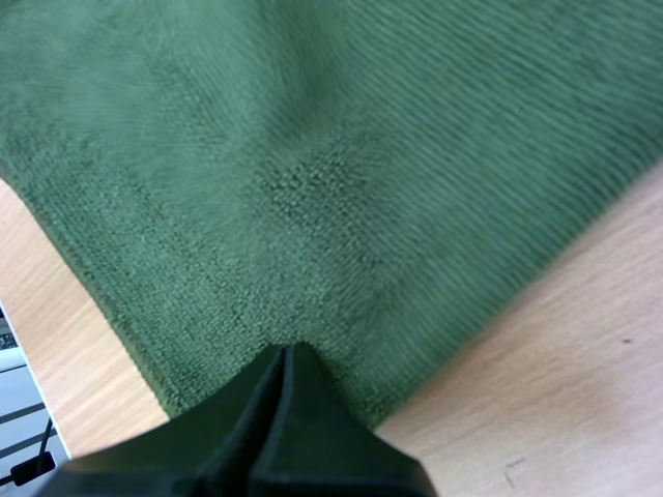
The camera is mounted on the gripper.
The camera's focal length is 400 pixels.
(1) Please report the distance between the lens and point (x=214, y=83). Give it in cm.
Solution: 12.1 centimetres
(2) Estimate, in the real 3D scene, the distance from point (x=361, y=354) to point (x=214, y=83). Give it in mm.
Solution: 91 millimetres
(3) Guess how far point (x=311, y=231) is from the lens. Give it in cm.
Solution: 11.3 centimetres
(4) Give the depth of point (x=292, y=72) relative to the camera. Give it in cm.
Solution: 11.2 centimetres
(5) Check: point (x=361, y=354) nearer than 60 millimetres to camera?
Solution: no
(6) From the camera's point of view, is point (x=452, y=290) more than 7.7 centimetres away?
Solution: yes
